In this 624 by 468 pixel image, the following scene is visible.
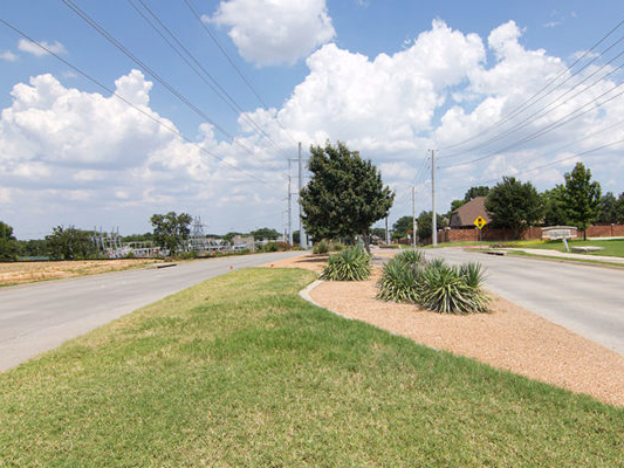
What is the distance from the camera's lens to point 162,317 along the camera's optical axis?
8992 mm

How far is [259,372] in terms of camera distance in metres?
5.12

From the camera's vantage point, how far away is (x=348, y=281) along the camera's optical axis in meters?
15.2

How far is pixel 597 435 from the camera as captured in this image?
3.37 m

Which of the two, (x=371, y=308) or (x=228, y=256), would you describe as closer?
(x=371, y=308)

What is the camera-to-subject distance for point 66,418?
421 centimetres

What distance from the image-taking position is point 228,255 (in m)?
53.0

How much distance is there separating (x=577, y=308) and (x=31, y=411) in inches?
405

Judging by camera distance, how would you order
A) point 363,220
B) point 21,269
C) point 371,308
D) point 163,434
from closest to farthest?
point 163,434, point 371,308, point 363,220, point 21,269

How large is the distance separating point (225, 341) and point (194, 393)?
1975mm

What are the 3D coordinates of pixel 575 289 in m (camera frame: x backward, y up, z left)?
(-12.86, -1.68, -7.91)

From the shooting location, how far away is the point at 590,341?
6889 millimetres

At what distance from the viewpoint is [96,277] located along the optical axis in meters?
25.4

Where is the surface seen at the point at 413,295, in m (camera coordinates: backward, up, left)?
(-10.88, -1.51, -2.50)

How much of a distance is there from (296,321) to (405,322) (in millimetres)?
2104

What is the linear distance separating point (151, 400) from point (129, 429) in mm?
593

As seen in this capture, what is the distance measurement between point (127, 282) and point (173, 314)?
12746 mm

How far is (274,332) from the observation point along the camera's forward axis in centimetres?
679

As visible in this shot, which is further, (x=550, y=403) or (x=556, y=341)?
(x=556, y=341)

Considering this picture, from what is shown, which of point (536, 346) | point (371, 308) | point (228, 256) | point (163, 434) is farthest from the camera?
point (228, 256)

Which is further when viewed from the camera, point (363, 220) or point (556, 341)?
point (363, 220)

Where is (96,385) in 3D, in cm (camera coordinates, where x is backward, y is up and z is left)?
(-504, -159, 223)

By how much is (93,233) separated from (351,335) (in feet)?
161
